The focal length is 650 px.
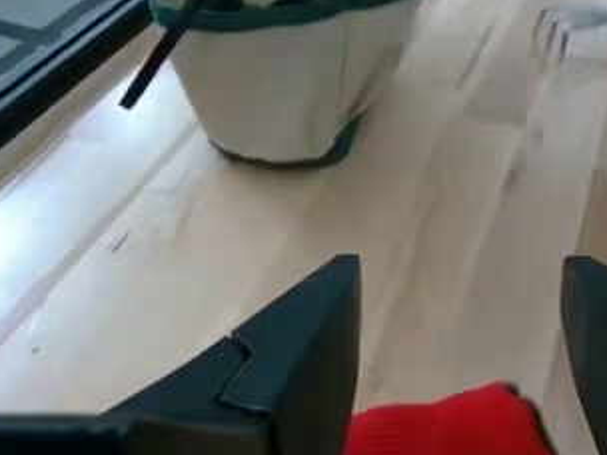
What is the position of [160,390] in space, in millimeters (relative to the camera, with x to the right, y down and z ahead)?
(-14, 16, 68)

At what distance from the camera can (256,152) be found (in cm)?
34.7

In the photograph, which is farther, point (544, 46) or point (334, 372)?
point (544, 46)

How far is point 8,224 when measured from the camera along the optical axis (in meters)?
0.355

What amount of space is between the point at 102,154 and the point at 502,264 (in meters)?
0.231

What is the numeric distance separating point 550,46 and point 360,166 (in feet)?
0.565

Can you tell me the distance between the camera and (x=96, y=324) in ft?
1.004

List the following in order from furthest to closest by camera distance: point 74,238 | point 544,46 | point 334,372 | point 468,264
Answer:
point 544,46 > point 74,238 > point 468,264 > point 334,372

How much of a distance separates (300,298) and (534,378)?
0.203 meters

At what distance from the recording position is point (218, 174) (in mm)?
363

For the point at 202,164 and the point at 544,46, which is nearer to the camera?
the point at 202,164

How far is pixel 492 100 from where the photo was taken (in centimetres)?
38.3

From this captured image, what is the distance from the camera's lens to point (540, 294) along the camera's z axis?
0.288m

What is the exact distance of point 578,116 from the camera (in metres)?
0.365

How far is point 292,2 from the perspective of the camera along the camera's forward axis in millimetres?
275

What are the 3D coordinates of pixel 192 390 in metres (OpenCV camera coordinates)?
(-0.011, 0.016, 0.067)

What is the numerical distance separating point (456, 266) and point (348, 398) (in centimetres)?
21.8

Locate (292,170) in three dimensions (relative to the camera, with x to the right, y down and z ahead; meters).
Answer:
(-0.005, -0.032, 0.360)

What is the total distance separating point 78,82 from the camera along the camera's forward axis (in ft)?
1.422

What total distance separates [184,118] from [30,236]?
0.108 metres

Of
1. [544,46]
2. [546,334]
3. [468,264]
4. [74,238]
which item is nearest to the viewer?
[546,334]

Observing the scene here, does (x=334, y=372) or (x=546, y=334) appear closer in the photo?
(x=334, y=372)

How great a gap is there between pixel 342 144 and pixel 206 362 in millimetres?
293
